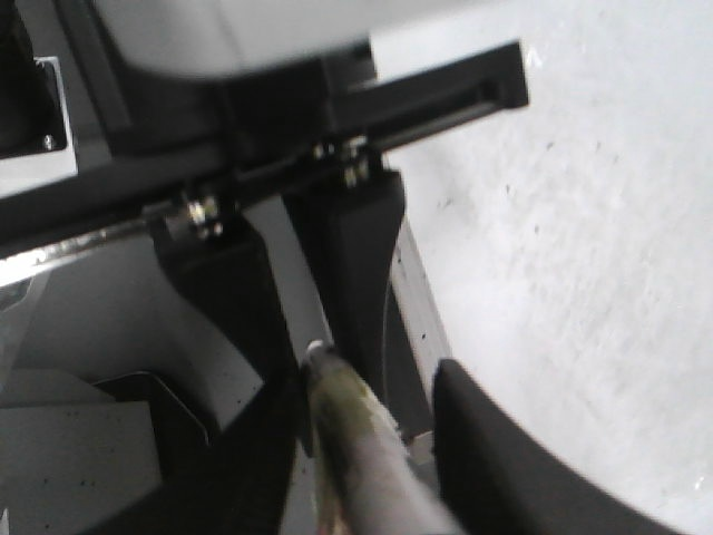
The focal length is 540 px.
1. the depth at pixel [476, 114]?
0.150 m
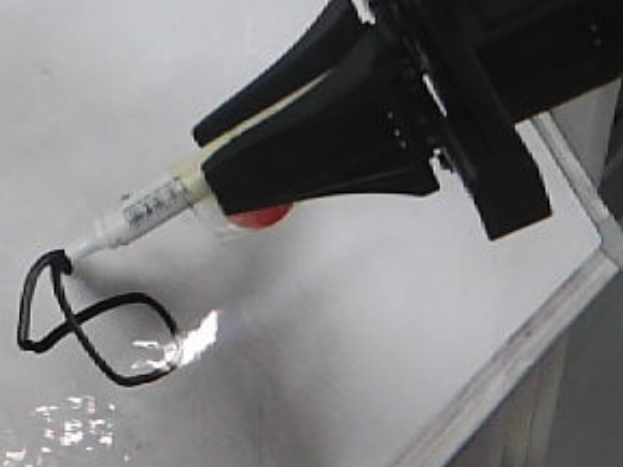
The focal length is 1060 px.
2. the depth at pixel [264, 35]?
0.506 m
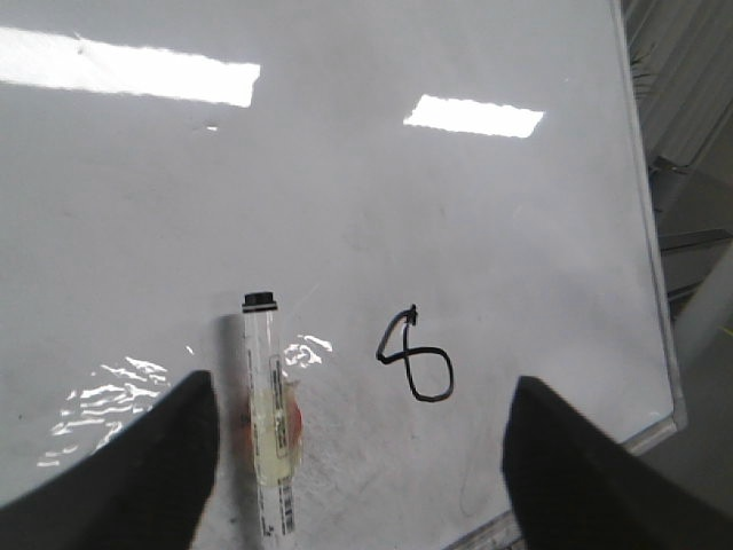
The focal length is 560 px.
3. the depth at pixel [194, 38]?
0.269 m
